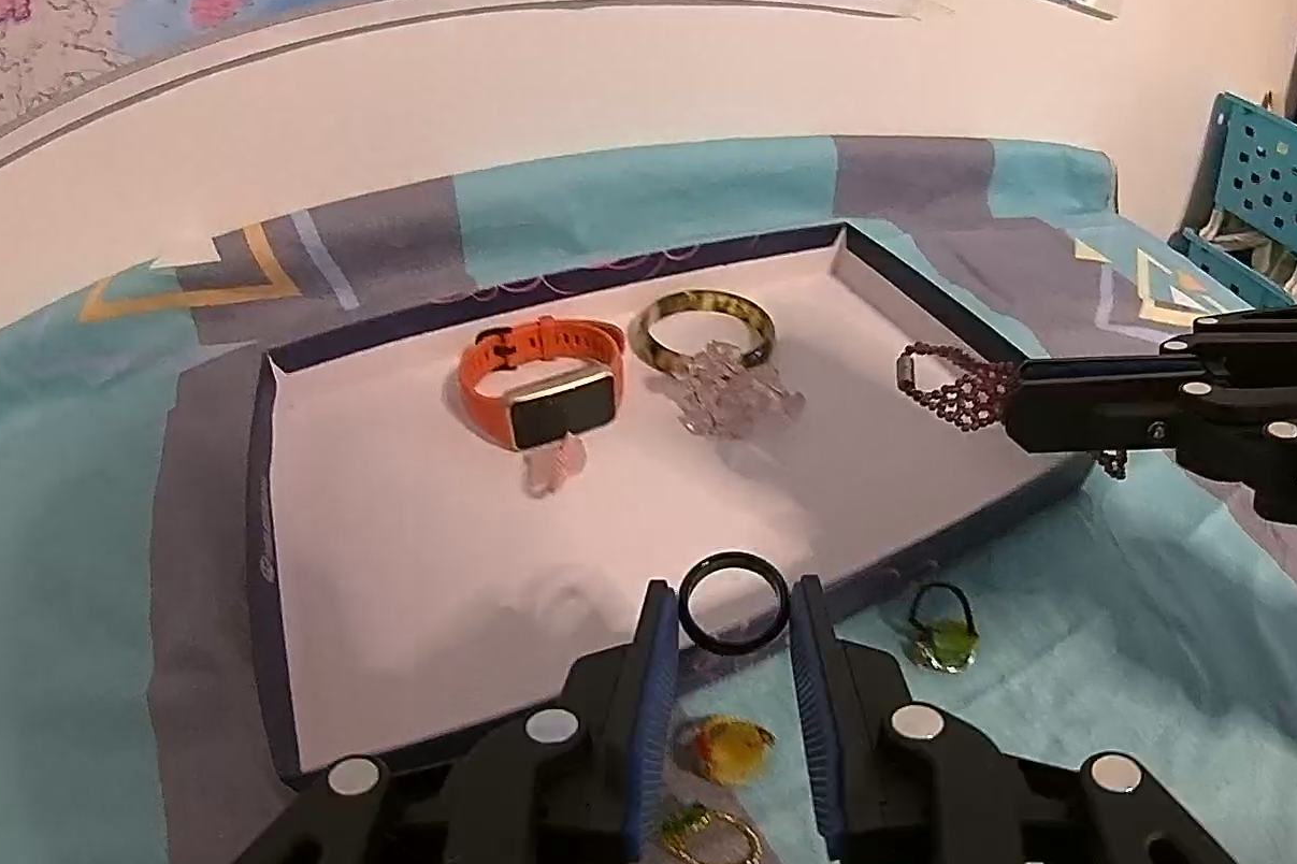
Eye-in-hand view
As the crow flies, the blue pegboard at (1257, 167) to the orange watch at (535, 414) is 37 in.
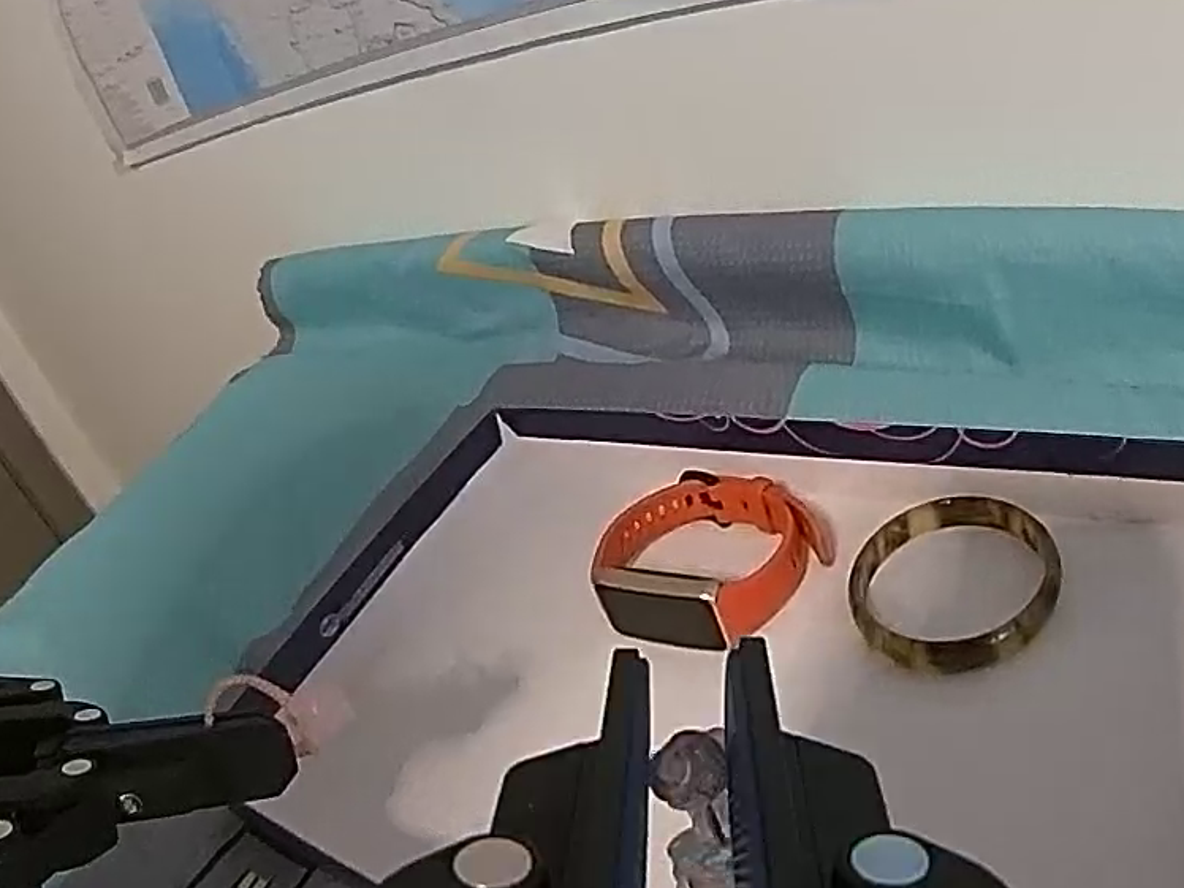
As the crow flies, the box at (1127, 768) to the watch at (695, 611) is 5 in.
